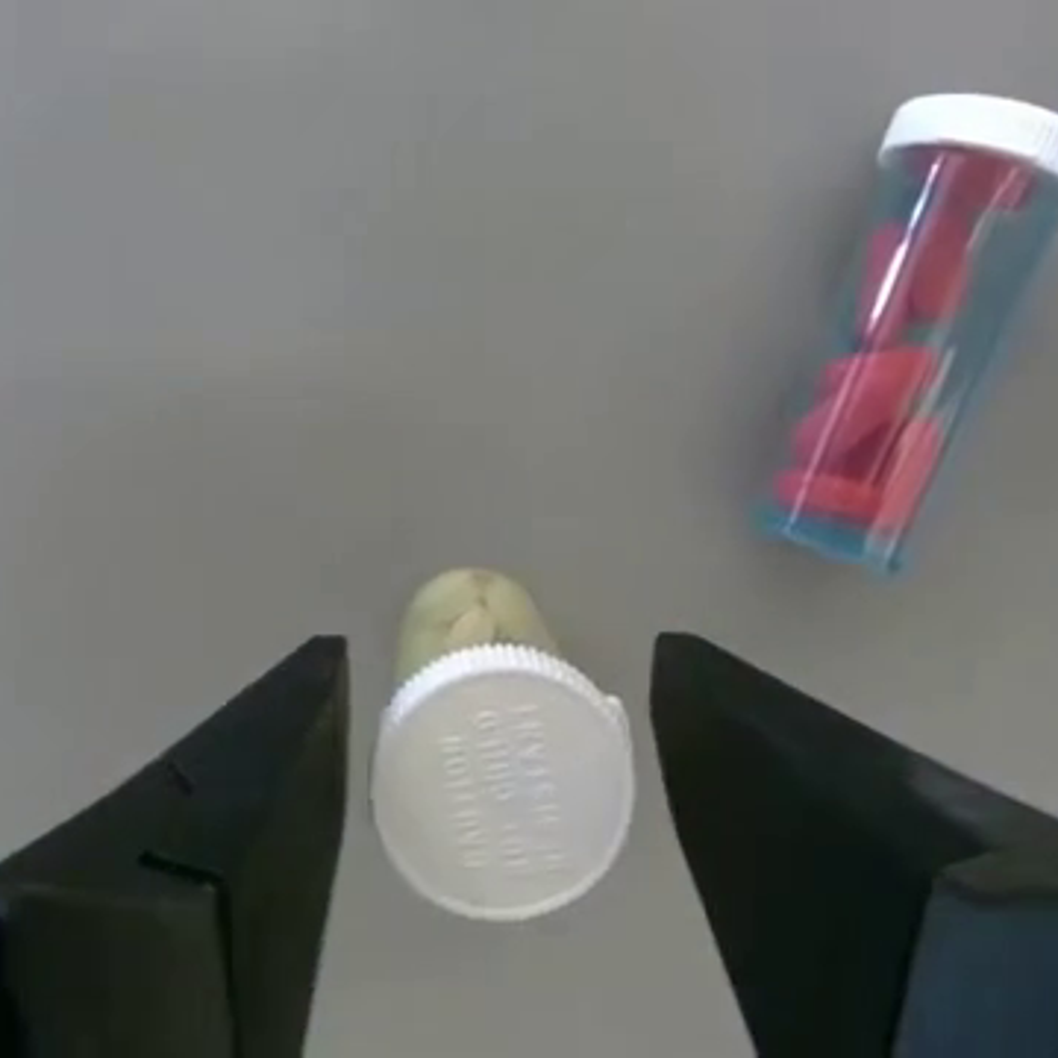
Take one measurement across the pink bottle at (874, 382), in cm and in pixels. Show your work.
Physical span ≈ 6.2 cm
Endpoints: (795, 542), (1016, 100)
Span in pixels = √((1016 - 795)² + (542 - 100)²) = 494 px
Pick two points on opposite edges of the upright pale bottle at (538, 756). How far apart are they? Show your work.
Physical span ≈ 2.3 cm
Endpoints: (384, 723), (631, 777)
Span in pixels = √((631 - 384)² + (777 - 723)²) = 253 px
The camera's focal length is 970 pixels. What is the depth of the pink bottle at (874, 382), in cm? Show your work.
Depth = focal length · physical span / span in pixels = 970 · 6.2 / 494 = 12.2 cm
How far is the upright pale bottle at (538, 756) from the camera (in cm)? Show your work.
Depth = focal length · physical span / span in pixels = 970 · 2.3 / 253 = 8.8 cm
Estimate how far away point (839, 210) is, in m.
0.137
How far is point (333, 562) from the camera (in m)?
0.146
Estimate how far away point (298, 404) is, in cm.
14.3
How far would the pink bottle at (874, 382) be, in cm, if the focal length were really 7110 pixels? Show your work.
Depth = focal length · physical span / span in pixels = 7110 · 6.2 / 494 = 89.2 cm
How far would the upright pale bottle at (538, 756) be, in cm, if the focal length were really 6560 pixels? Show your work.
Depth = focal length · physical span / span in pixels = 6560 · 2.3 / 253 = 59.6 cm
